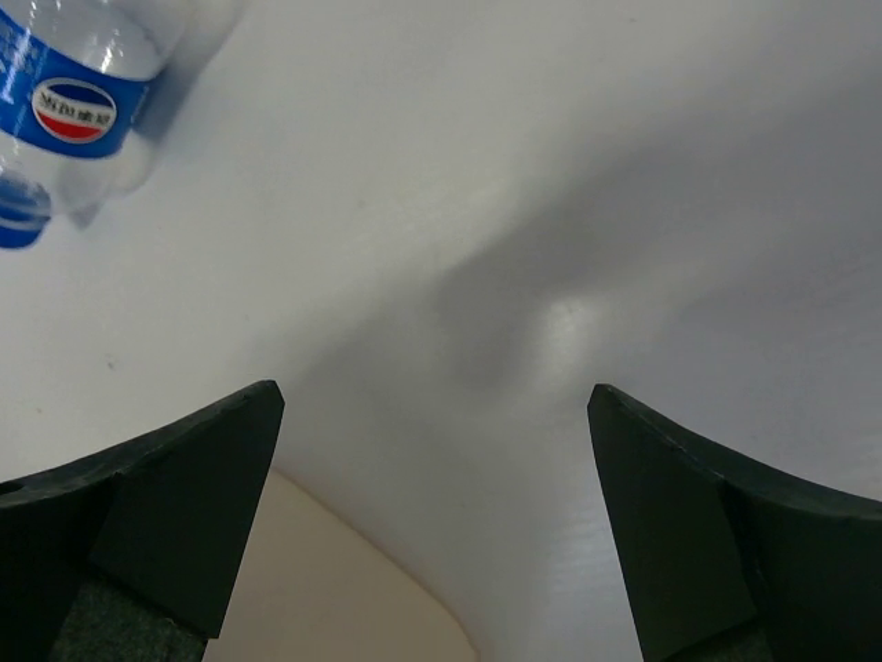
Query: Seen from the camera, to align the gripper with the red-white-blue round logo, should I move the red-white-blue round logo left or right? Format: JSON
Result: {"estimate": "right"}
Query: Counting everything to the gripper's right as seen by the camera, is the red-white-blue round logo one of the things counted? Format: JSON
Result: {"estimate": "no"}
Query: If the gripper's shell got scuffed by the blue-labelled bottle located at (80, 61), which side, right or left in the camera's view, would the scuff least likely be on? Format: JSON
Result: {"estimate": "right"}
